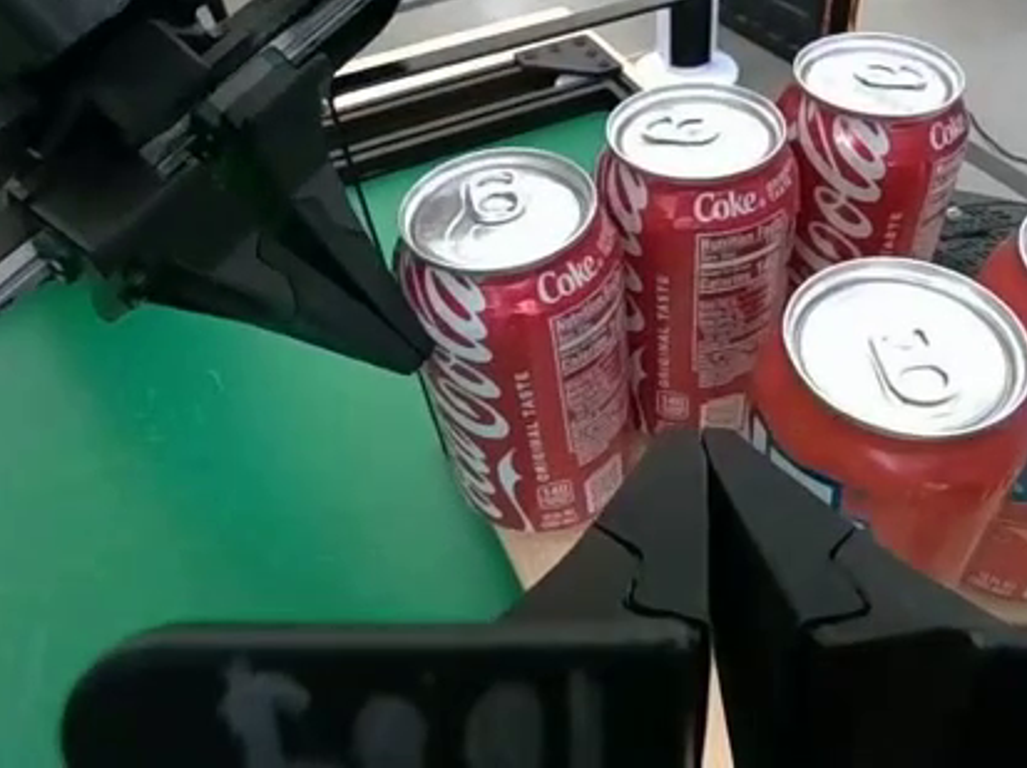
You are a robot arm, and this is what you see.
Operator: How far from the camera would you say the red canned beverage at [506, 259] is?
Robot: Estimated at 206 mm.
Operator: Tell me the width of the red canned beverage at [506, 259] in the real world.
Robot: It measures about 53 mm.
Operator: In the real world, how long is the red canned beverage at [506, 259]?
Robot: It comes to about 126 mm.
